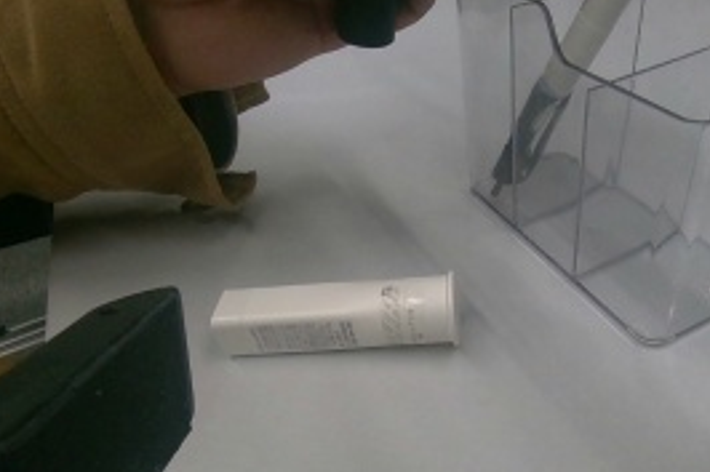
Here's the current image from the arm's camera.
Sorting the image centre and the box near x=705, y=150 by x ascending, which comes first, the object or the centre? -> the centre
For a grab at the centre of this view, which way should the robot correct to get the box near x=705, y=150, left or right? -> right
